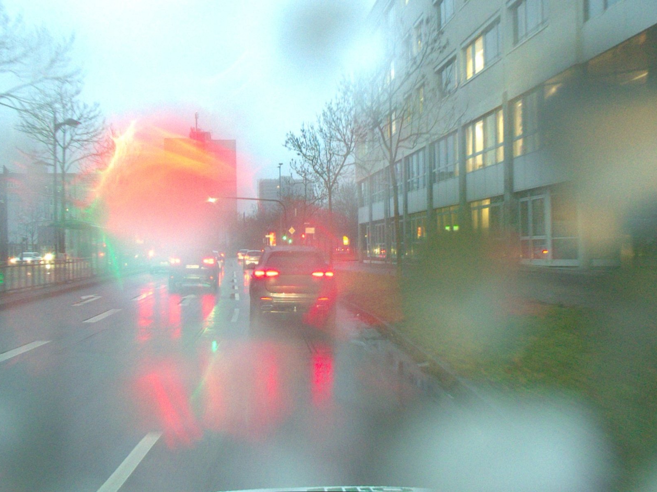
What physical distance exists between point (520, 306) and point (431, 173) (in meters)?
25.4

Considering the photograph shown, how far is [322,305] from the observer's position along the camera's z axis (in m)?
13.3

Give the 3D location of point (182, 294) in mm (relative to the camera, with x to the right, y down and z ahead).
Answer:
(-5491, 1726, 24851)

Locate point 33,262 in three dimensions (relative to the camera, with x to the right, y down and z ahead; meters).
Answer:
(-29.94, 1.56, 67.05)

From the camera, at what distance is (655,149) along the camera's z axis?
695 inches

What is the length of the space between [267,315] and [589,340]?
6679mm

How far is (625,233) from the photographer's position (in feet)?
72.0

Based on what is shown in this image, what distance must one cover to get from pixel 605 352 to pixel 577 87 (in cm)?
1603

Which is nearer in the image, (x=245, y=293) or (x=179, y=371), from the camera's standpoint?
(x=179, y=371)

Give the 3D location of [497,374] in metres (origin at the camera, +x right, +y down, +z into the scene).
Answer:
(1.88, 1.36, 7.37)

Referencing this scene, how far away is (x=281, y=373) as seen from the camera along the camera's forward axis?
13043 mm

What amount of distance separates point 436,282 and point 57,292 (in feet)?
41.5

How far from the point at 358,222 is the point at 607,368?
7.00 meters

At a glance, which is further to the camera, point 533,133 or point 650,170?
point 533,133

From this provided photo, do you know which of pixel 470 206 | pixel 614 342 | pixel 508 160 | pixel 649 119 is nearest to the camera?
pixel 614 342

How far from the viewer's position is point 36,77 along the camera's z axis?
17747 mm

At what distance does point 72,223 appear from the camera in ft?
103

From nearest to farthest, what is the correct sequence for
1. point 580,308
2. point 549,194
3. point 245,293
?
point 580,308 < point 245,293 < point 549,194

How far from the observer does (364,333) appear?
43.3ft

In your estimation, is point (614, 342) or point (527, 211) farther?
point (527, 211)

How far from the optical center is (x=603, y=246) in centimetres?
2300

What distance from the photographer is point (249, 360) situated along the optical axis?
42.9ft

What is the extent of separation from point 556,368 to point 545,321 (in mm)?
3176
